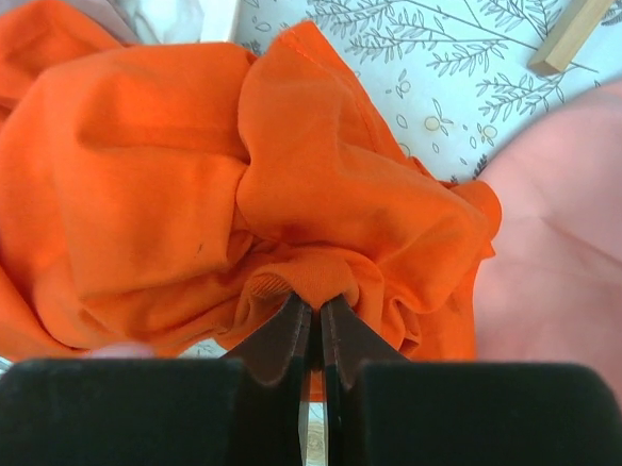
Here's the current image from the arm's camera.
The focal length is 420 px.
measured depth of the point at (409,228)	15.2 centimeters.
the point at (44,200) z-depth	17.1 centimeters.
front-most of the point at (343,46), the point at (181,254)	The point at (181,254).
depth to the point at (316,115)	14.8 centimeters.
